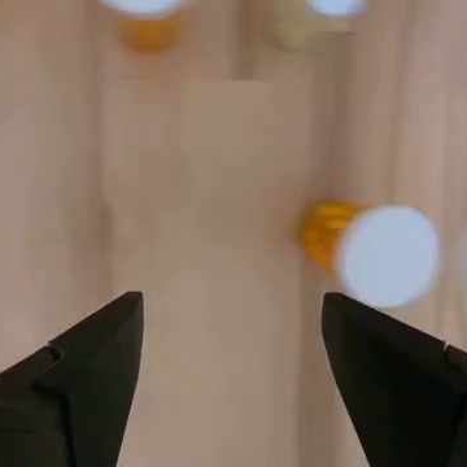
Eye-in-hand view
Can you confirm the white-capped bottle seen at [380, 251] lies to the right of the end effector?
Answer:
yes
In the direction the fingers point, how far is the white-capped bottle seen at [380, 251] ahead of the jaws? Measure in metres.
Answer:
approximately 0.071 metres
